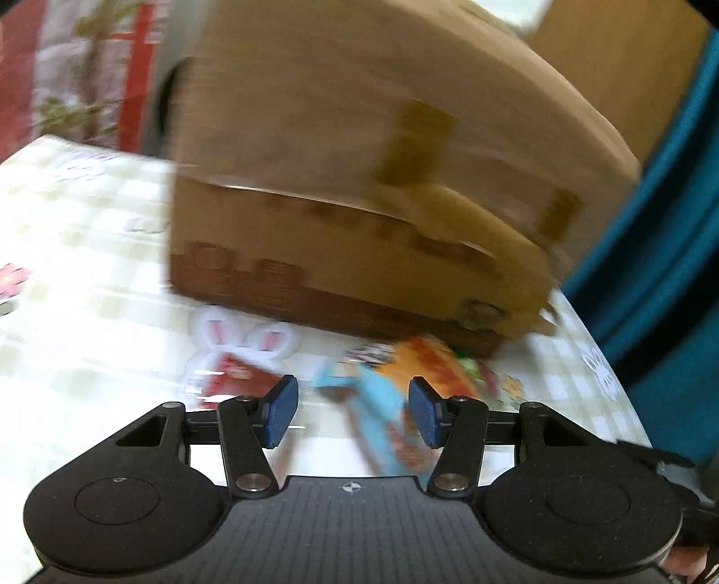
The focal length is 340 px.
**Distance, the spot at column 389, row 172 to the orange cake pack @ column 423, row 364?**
about 11.5 cm

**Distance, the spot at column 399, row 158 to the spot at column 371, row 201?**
about 2.8 cm

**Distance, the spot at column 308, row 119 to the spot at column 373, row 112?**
about 3.1 cm

